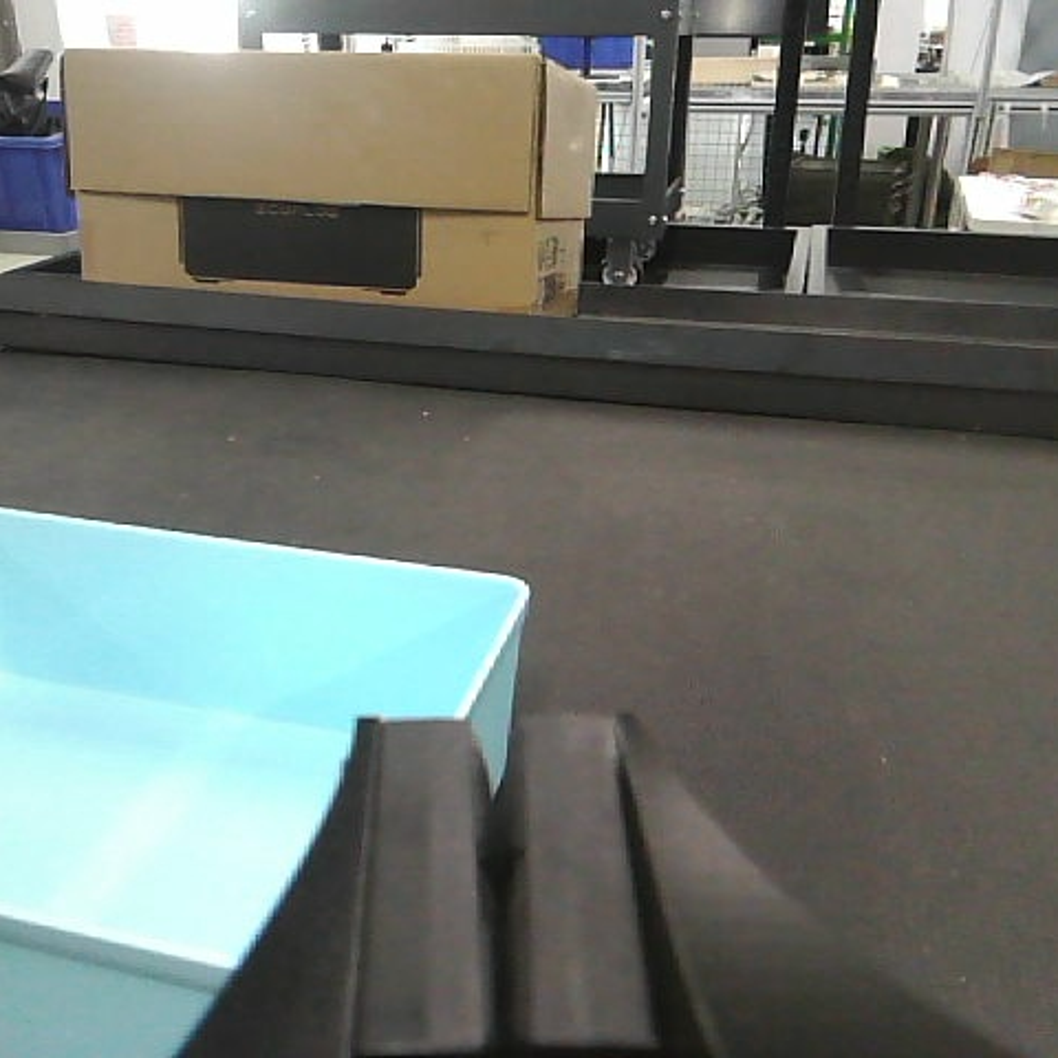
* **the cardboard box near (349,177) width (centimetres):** 21.5
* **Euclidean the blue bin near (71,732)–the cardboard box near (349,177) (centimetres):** 61.8
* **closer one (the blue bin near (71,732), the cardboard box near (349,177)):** blue bin
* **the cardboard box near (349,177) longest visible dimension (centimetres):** 50.7
